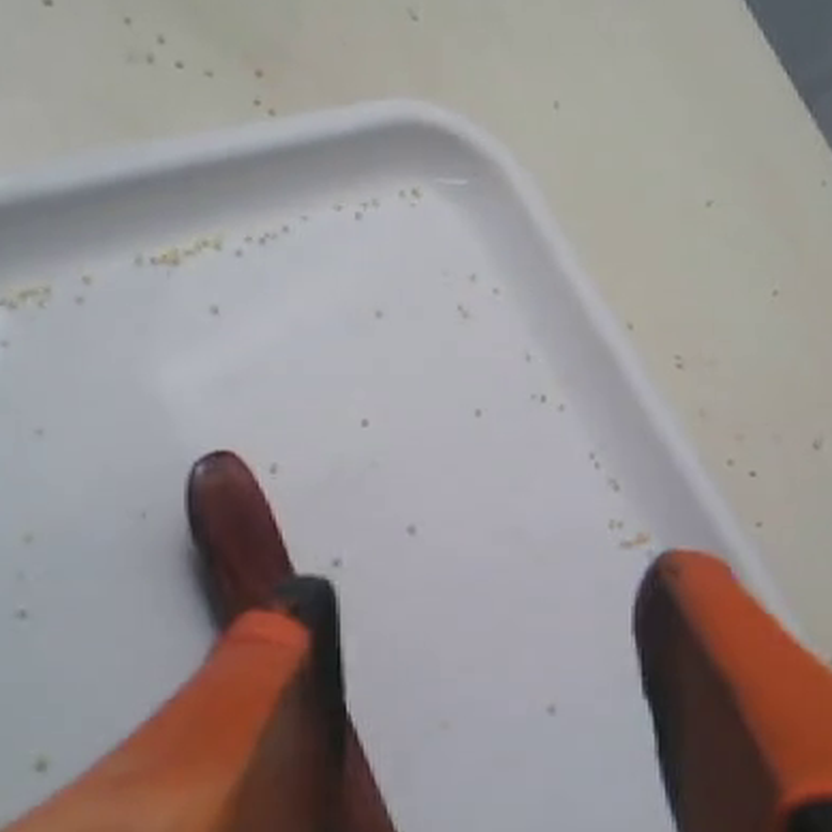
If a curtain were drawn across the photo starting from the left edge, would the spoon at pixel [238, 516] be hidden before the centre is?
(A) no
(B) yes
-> B
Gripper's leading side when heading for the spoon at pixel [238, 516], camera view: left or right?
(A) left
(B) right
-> A
